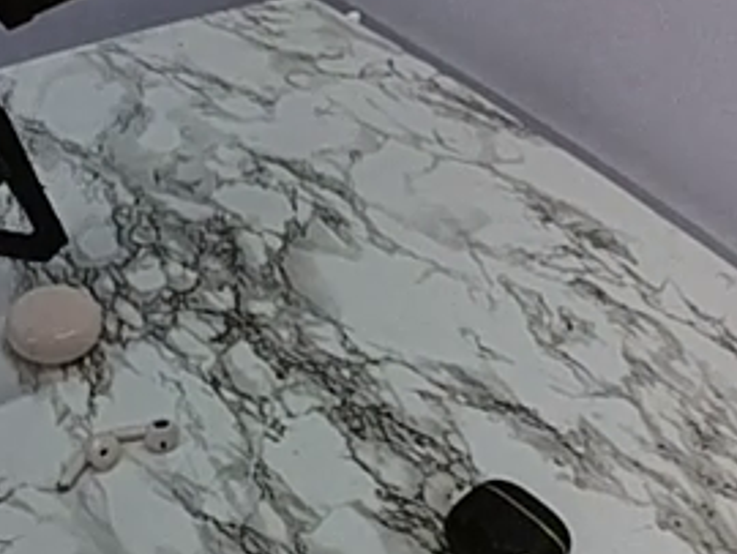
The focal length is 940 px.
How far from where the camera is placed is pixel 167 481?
0.41 meters

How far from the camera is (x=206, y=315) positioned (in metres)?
0.50

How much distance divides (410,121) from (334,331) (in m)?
0.25

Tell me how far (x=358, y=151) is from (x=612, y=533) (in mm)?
330

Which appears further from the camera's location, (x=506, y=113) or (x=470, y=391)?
(x=506, y=113)

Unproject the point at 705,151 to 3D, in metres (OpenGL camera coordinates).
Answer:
(0.241, 0.090, -0.640)

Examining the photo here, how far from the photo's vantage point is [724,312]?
0.57m

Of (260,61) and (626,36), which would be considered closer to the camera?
(626,36)

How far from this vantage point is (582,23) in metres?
0.69

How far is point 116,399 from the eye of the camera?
0.44 metres

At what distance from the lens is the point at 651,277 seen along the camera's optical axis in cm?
58.4

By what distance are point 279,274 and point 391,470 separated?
0.15 m

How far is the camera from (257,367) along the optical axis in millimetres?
475

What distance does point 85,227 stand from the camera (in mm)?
547

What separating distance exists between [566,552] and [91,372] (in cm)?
24.5

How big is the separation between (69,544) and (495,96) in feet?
1.76

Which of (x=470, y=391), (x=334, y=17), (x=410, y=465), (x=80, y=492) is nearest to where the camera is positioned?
(x=80, y=492)

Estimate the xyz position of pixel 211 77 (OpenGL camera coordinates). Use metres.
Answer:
(-0.119, 0.156, -0.714)

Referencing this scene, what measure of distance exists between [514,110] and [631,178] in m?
0.13

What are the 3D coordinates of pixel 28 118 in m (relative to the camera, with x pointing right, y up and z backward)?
(-0.241, 0.117, -0.639)

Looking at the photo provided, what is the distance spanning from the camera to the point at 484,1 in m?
0.75

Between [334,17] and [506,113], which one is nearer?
[506,113]

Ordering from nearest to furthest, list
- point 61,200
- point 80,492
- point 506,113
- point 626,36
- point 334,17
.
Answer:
point 80,492 → point 61,200 → point 626,36 → point 506,113 → point 334,17
